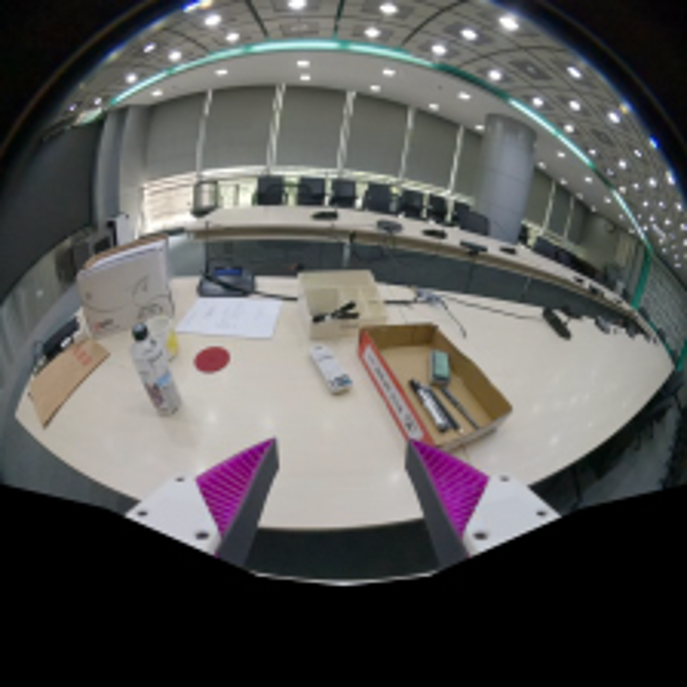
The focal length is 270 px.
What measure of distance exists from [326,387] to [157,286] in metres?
0.560

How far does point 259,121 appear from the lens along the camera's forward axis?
341.6 centimetres

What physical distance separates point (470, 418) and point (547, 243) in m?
3.971

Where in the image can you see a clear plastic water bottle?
[154, 372]

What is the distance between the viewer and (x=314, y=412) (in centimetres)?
50.9

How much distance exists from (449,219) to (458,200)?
0.594m

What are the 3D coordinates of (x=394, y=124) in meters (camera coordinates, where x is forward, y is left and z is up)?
(4.045, -1.007, 4.485)

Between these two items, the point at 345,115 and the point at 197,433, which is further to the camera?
the point at 345,115

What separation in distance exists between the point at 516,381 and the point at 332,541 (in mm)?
997

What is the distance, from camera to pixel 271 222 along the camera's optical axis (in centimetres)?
177.8

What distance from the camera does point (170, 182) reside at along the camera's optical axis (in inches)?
139.84

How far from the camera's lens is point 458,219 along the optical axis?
540.7 cm

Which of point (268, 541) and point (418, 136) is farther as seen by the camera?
point (418, 136)

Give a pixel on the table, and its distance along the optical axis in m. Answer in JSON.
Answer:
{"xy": [522, 384], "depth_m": 0.646}

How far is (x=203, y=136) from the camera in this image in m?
3.246

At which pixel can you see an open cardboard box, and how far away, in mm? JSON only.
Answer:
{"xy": [430, 384], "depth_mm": 608}

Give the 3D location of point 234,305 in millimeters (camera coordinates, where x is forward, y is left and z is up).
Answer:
(787, 347, 116)

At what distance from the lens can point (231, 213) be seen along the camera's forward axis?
2072 mm

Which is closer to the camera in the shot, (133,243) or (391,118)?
(133,243)

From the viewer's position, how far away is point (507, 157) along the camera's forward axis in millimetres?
2950
